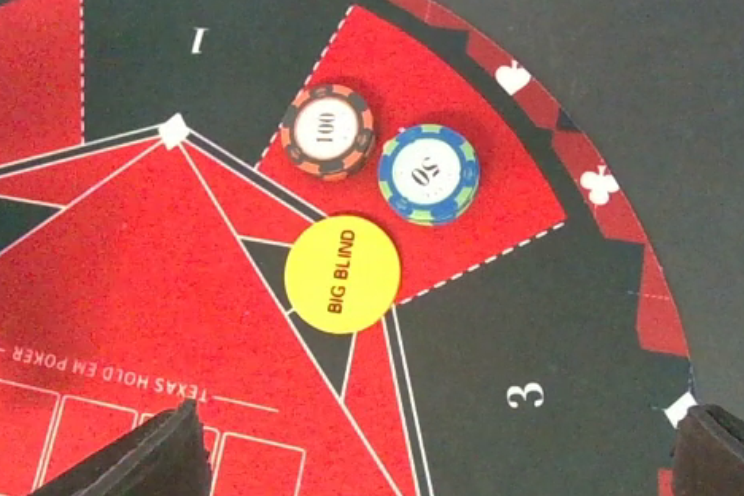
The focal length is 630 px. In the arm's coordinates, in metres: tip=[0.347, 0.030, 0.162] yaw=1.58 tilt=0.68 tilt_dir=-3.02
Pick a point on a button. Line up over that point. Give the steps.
Button: at (341, 274)
Spot straight below the gripper: (472, 397)
Offset right in the image ≈ -0.053 m
Offset up in the image ≈ 0.048 m
Image right, in the arm's axes = (cos(yaw), sin(yaw)) = (cos(1.58), sin(1.58)) = (-0.009, 1.000)
Image up, in the arm's axes = (-sin(yaw), cos(yaw)) = (-1.000, -0.009)
Move = offset right × image right + offset up × image up = -0.053 × (-0.009, 1.000) + 0.048 × (-1.000, -0.009) = (-0.048, -0.053) m
New position = tip + move = (0.347, 0.030) + (-0.048, -0.053) = (0.299, -0.023) m
Distance to move = √((-0.048)² + (-0.053)²) = 0.072 m
Lined up before the move (within 0.02 m)? 0.072 ≥ 0.02, so no
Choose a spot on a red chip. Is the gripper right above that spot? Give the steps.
Red chip: at (328, 132)
Spot straight below the gripper: (472, 397)
Offset right in the image ≈ -0.058 m
Offset up in the image ≈ 0.108 m
Image right, in the arm's axes = (cos(yaw), sin(yaw)) = (cos(1.58), sin(1.58)) = (-0.009, 1.000)
Image up, in the arm's axes = (-sin(yaw), cos(yaw)) = (-1.000, -0.009)
Move = offset right × image right + offset up × image up = -0.058 × (-0.009, 1.000) + 0.108 × (-1.000, -0.009) = (-0.107, -0.059) m
New position = tip + move = (0.347, 0.030) + (-0.107, -0.059) = (0.240, -0.029) m
Distance to move = √((-0.107)² + (-0.059)²) = 0.122 m
Lined up (within 0.02 m)? 0.122 ≥ 0.02, so no
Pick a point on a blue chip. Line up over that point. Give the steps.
Blue chip: at (428, 174)
Spot straight below the gripper: (472, 397)
Offset right in the image ≈ -0.015 m
Offset up in the image ≈ 0.087 m
Image right, in the arm's axes = (cos(yaw), sin(yaw)) = (cos(1.58), sin(1.58)) = (-0.009, 1.000)
Image up, in the arm's axes = (-sin(yaw), cos(yaw)) = (-1.000, -0.009)
Move = offset right × image right + offset up × image up = -0.015 × (-0.009, 1.000) + 0.087 × (-1.000, -0.009) = (-0.087, -0.016) m
New position = tip + move = (0.347, 0.030) + (-0.087, -0.016) = (0.260, 0.014) m
Distance to move = √((-0.087)² + (-0.016)²) = 0.088 m
Lined up before the move (within 0.02 m)? 0.088 ≥ 0.02, so no
